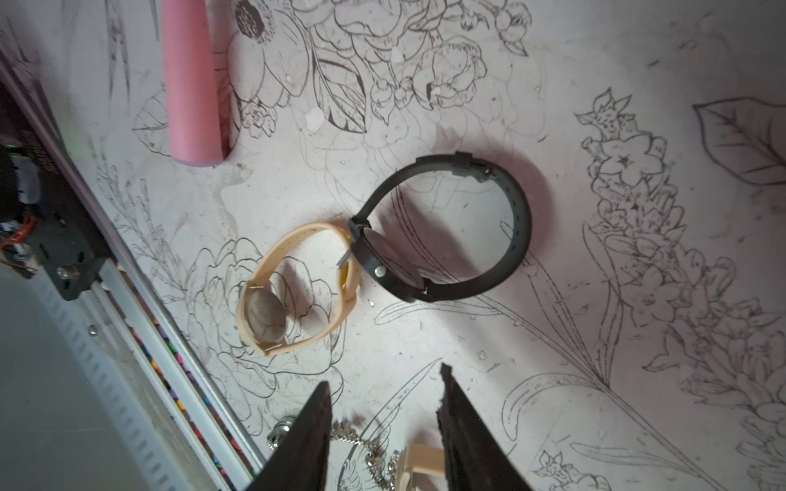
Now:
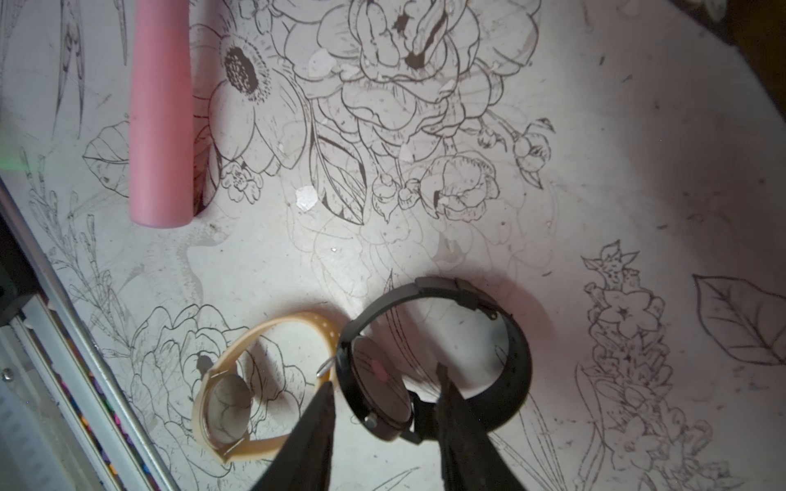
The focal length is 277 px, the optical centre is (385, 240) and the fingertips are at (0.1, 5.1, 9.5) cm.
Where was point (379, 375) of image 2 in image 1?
[390, 254]
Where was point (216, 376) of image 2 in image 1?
[253, 288]
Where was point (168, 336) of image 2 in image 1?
[212, 273]
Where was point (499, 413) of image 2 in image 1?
[505, 271]
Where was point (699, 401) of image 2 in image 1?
[717, 237]
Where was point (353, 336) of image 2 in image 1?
[365, 218]
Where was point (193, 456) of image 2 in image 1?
[243, 380]
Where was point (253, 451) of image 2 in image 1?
[290, 346]
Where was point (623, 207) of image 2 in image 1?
[610, 53]
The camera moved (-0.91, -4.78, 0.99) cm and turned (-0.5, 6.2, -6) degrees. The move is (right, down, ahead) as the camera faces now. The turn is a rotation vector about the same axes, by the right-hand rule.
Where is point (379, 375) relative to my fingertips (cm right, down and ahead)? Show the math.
In image 1: (390, 254)
Lens distortion: small
With the camera's turn undone = (390, 254) rotated by (0.5, -6.2, 6) degrees = (359, 251)
Disparity in y = 251 - 375 = -124 px
Pixels from centre = 251 - 240 = 11 px
Depth = (focal length * move down - pixels from centre * move ahead) / disparity = (277 * (-4.78) - 11 * 0.99) / (-124) = (-1324.06 - 10.89) / (-124) = -1334.95 / (-124) = 10.8 cm
Right of the camera ≈ -0.2 cm
Down from the camera ≈ 4.9 cm
From the fingertips = (right, down, depth) - fingertips = (-0.2, 4.9, 10.8) - (0.1, 5.1, 9.5) = (-0.3, -0.2, 1.3) cm
Between the fingers? maybe
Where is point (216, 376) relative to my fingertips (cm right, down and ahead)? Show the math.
In image 1: (253, 288)
Lens distortion: small
With the camera's turn undone = (253, 288) rotated by (0.5, -6.2, 6) degrees = (210, 272)
Disparity in y = 272 - 376 = -104 px
Pixels from centre = 272 - 240 = 32 px
Depth = (focal length * move down - pixels from centre * move ahead) / disparity = (277 * (-4.78) - 32 * 0.99) / (-104) = (-1324.06 - 31.68) / (-104) = -1355.74 / (-104) = 13.0 cm
Right of the camera ≈ -8.0 cm
Down from the camera ≈ 6.0 cm
From the fingertips = (right, down, depth) - fingertips = (-8.0, 6.0, 13.0) - (0.1, 5.1, 9.5) = (-8.1, 0.9, 3.5) cm
Between the fingers? no
